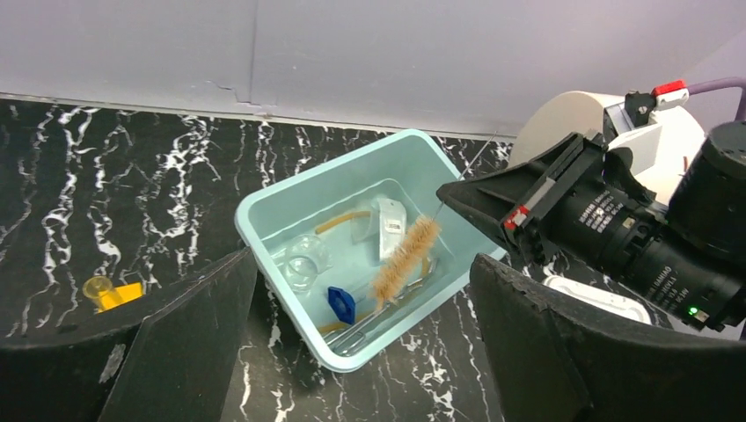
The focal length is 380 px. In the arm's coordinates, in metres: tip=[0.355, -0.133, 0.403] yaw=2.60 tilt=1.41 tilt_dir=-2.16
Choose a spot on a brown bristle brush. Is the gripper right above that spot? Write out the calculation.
Brown bristle brush: pixel (420, 237)
Where the gripper would land: (270, 379)
Offset right in the image ≈ 0.096 m
Offset up in the image ≈ 0.090 m
Image right, in the arm's axes = (cos(yaw), sin(yaw)) = (cos(2.60), sin(2.60)) = (-0.857, 0.516)
Image up, in the arm's axes = (-sin(yaw), cos(yaw)) = (-0.516, -0.857)
Move = offset right × image right + offset up × image up = 0.096 × (-0.857, 0.516) + 0.090 × (-0.516, -0.857) = (-0.129, -0.028) m
Goal = tip + move = (0.355, -0.133) + (-0.129, -0.028) = (0.226, -0.161) m
Distance to move = √((-0.129)² + (-0.028)²) = 0.132 m
Lined up (within 0.02 m)? 0.132 ≥ 0.02, so no
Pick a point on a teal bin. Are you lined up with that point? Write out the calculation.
Teal bin: pixel (399, 167)
Where the gripper would land: (270, 379)
Offset right in the image ≈ 0.150 m
Offset up in the image ≈ 0.296 m
Image right, in the arm's axes = (cos(yaw), sin(yaw)) = (cos(2.60), sin(2.60)) = (-0.857, 0.516)
Image up, in the arm's axes = (-sin(yaw), cos(yaw)) = (-0.516, -0.857)
Move = offset right × image right + offset up × image up = 0.150 × (-0.857, 0.516) + 0.296 × (-0.516, -0.857) = (-0.281, -0.176) m
Goal = tip + move = (0.355, -0.133) + (-0.281, -0.176) = (0.074, -0.309) m
Distance to move = √((-0.281)² + (-0.176)²) = 0.332 m
Lined up (within 0.02 m)? 0.332 ≥ 0.02, so no
